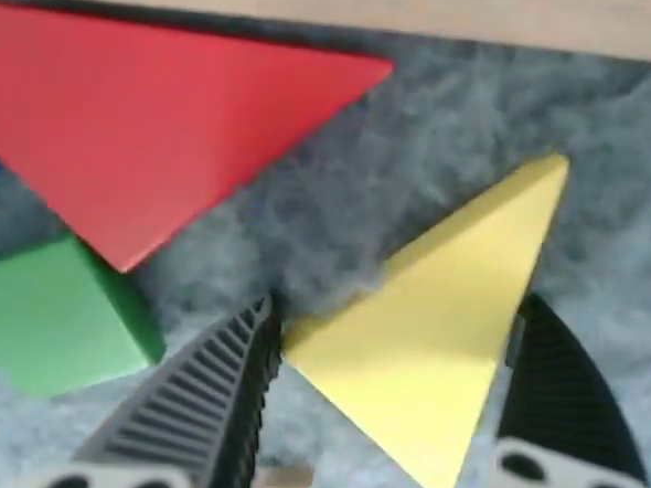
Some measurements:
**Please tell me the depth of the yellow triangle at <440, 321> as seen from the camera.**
About 11.1 cm.

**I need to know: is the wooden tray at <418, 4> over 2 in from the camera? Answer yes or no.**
Yes.

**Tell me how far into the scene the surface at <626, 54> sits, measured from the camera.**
About 8.2 cm.

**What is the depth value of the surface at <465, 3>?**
About 7.9 cm.

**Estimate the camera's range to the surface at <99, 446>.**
About 7.9 cm.

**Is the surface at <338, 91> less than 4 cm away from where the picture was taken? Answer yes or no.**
No.

